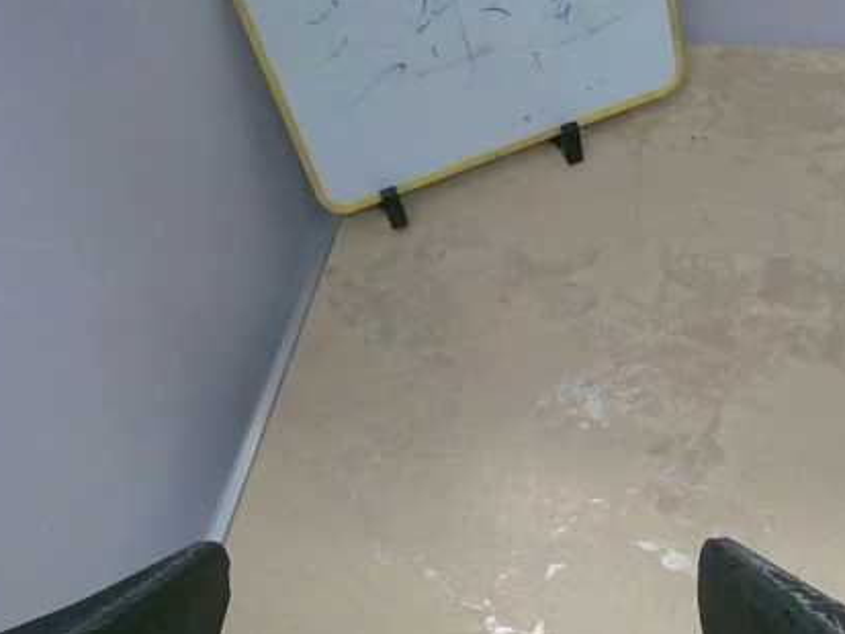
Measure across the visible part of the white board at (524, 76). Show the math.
Real span ~ 31.1 cm
Opposite edges: (267, 76), (682, 76)
Span in pixels = 682 - 267 = 415 px
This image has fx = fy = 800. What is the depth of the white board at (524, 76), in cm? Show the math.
Distance from the camera = focal length * real span / span in pixels = 800 * 31.1 / 415 = 60.0 cm
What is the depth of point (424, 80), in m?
0.570
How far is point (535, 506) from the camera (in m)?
0.504
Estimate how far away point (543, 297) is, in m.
0.571
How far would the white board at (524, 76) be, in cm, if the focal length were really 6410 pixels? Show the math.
Distance from the camera = focal length * real span / span in pixels = 6410 * 31.1 / 415 = 480.4 cm
